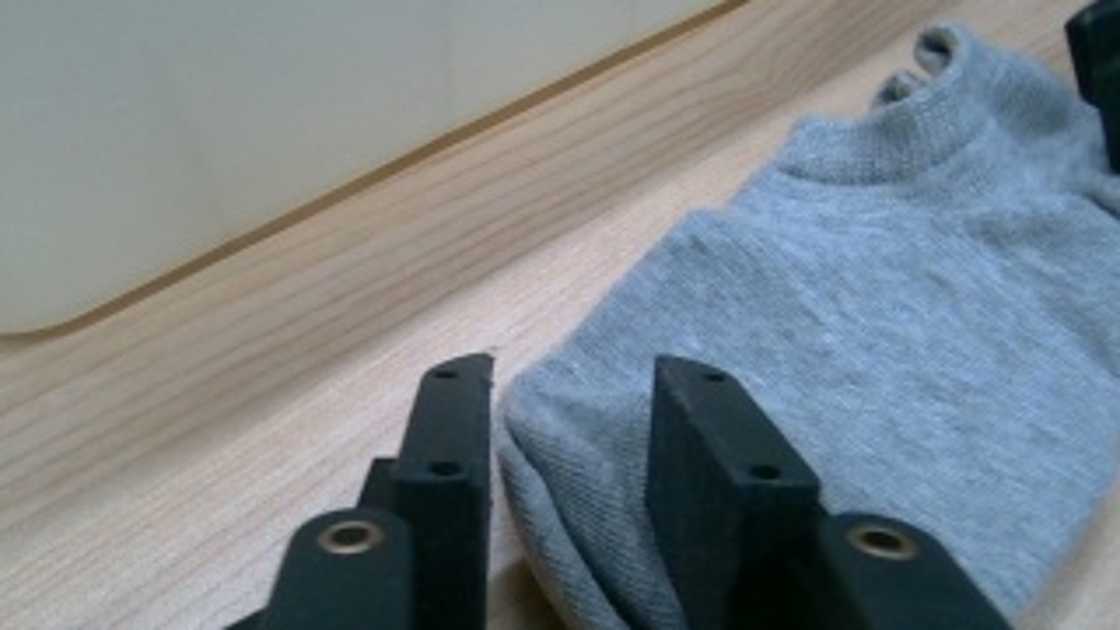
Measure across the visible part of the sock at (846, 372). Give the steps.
Actual size ≈ 7.2 cm
Edges: (696, 211), (1040, 580)
Apparent size = √((1040 − 696)² + (580 − 211)²) = 504 px
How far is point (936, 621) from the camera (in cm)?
5.8
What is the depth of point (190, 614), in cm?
11.5
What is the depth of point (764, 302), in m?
0.120
